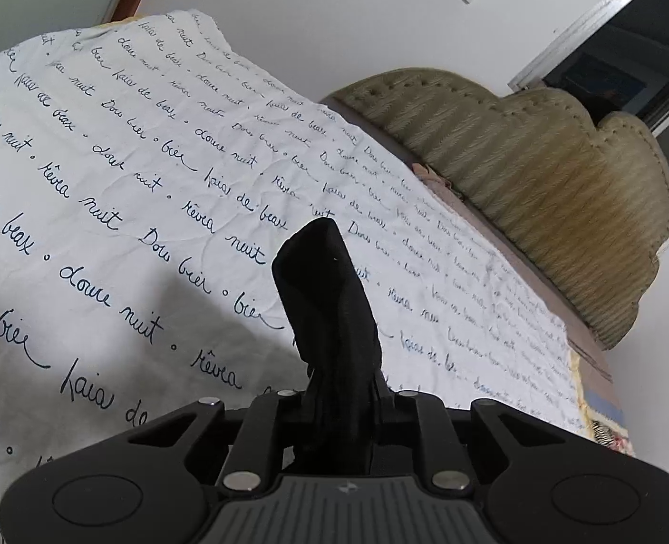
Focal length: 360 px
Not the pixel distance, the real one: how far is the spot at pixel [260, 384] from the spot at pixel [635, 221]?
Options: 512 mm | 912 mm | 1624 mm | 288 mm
1624 mm

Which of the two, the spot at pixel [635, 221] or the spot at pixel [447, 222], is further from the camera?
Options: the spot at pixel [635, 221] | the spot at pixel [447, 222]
the spot at pixel [635, 221]

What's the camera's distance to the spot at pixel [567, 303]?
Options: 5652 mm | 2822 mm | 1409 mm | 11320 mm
1409 mm

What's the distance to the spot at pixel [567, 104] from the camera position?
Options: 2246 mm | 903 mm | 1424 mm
903 mm

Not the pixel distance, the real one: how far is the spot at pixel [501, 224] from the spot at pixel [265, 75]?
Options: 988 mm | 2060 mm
988 mm

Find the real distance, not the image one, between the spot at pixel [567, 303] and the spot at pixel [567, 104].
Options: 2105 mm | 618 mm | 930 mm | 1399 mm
930 mm

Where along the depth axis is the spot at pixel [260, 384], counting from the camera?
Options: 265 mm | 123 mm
265 mm

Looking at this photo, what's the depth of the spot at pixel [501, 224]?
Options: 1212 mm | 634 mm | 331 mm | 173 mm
1212 mm

